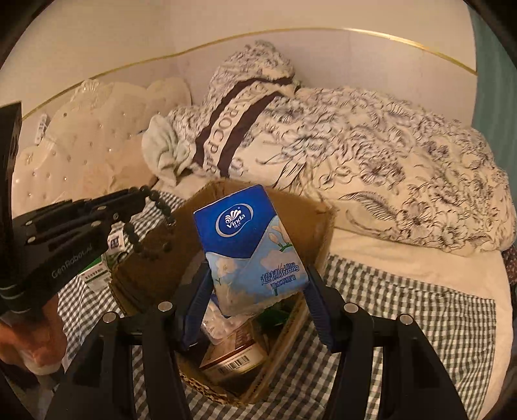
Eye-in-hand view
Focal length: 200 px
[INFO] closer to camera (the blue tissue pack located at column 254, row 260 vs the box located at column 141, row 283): the blue tissue pack
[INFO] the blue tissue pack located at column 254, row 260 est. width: 4.8 cm
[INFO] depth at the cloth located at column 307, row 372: 22.7 cm
